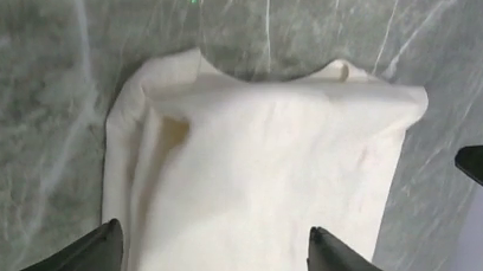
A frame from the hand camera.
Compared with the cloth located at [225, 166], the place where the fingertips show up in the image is lower.
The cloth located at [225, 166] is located 0.089 m from the end effector's fingertips.
